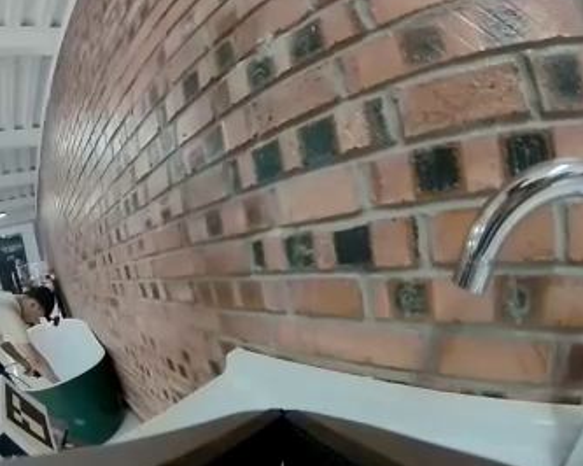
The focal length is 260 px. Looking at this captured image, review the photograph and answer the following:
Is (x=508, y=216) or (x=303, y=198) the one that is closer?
(x=508, y=216)

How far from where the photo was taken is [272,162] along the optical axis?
343 millimetres

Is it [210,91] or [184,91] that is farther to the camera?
[184,91]

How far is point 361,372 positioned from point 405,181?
0.23 meters

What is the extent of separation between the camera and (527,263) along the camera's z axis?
18.6cm

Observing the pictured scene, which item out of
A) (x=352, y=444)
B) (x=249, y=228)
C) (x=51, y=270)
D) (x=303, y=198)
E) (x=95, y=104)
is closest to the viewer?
(x=352, y=444)

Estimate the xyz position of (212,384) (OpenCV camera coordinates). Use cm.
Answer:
(-13.8, 25.9, 39.6)

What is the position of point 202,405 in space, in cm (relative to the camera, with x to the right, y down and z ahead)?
(-14.4, 27.2, 35.1)

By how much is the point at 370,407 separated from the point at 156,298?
24.06 inches

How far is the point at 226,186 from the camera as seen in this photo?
0.40m

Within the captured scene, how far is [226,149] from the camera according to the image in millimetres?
390

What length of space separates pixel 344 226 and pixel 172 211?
1.237 feet

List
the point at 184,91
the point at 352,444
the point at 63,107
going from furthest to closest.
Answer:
the point at 63,107, the point at 184,91, the point at 352,444

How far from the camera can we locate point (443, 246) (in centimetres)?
23.2

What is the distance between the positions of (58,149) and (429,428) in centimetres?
215.6

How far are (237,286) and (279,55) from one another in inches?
13.41

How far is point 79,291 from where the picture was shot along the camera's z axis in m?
1.65

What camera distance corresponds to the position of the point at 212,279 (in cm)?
46.8

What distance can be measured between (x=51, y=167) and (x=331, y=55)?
2.48 m

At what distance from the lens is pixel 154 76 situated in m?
0.49

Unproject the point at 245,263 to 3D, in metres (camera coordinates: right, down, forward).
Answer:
(-0.071, 0.046, 0.403)

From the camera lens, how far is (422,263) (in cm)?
24.6

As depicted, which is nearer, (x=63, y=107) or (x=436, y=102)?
(x=436, y=102)
